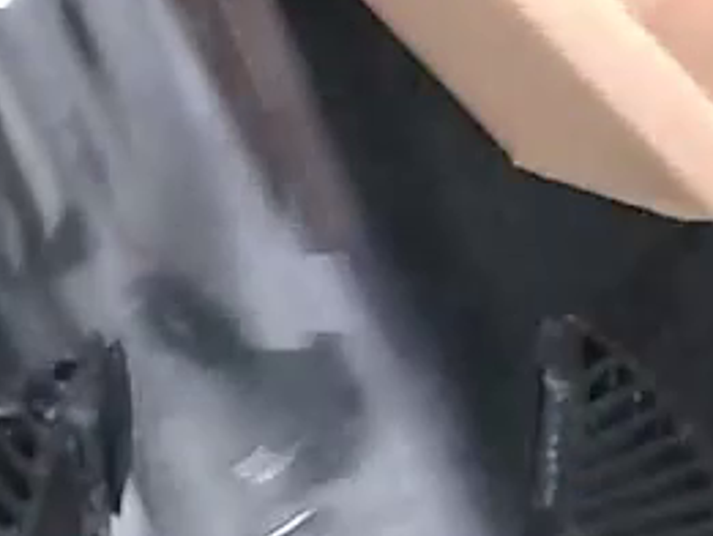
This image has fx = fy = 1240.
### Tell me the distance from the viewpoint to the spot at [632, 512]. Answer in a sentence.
It's 4.1 inches away.

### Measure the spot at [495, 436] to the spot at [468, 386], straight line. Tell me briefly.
roughly 0.3 inches

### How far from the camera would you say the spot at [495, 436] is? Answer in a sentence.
It's 6.6 inches away.

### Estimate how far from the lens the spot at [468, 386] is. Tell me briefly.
Roughly 6.5 inches.

